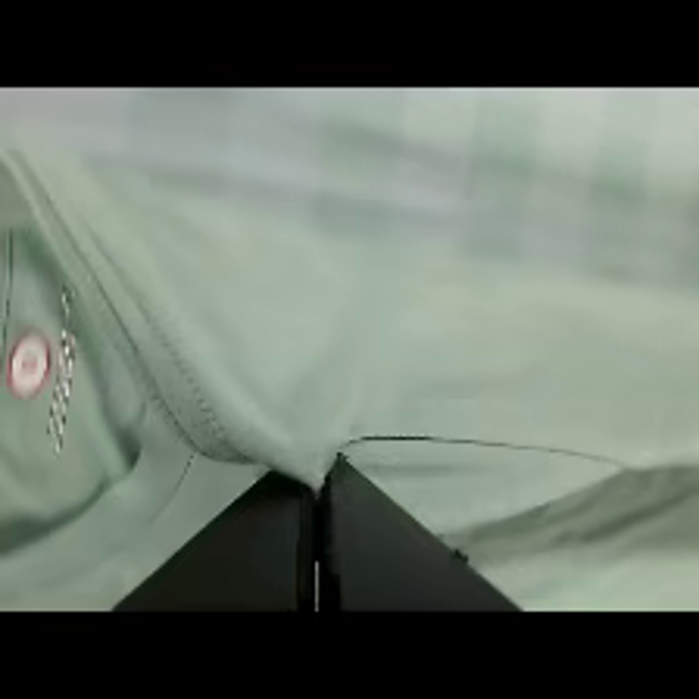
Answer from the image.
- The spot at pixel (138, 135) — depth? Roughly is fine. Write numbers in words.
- eleven inches
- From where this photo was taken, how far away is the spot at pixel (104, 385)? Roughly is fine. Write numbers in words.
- eleven inches
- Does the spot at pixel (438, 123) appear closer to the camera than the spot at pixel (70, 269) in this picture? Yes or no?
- no
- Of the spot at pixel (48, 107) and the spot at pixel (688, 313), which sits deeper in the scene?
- the spot at pixel (688, 313)
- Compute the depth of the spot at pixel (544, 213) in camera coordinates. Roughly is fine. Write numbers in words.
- fifteen inches
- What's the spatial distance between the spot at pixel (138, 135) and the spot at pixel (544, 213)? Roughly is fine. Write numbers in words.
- eight inches
